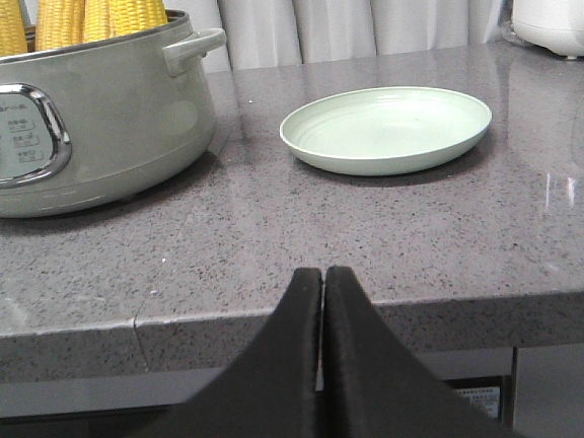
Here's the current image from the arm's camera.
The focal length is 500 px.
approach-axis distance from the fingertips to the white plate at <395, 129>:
0.392 m
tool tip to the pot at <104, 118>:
0.317 m
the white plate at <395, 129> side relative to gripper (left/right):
right
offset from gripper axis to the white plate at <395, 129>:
right: 0.077 m; down: 0.064 m
